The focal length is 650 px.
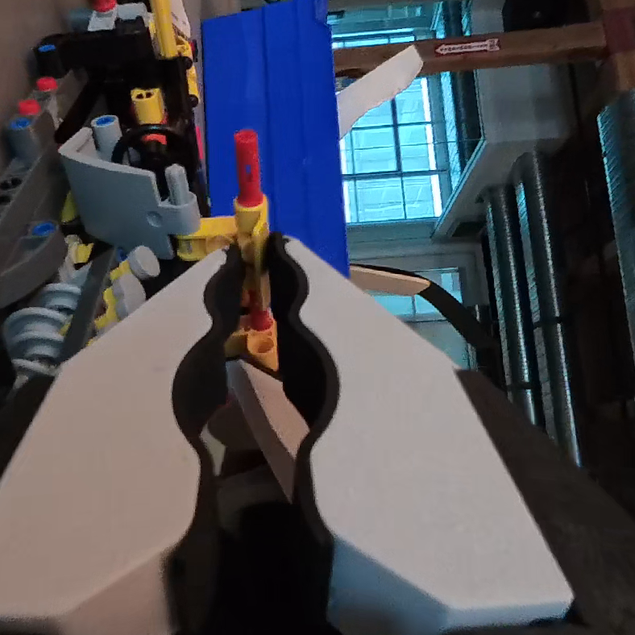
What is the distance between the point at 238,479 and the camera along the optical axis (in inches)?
7.67

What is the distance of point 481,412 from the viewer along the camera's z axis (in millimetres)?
91

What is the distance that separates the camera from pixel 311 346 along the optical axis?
0.10 metres

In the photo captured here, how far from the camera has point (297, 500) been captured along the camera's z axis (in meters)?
0.08

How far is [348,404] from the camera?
0.09 metres

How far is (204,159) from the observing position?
486 millimetres

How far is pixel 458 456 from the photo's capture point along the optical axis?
0.08 meters
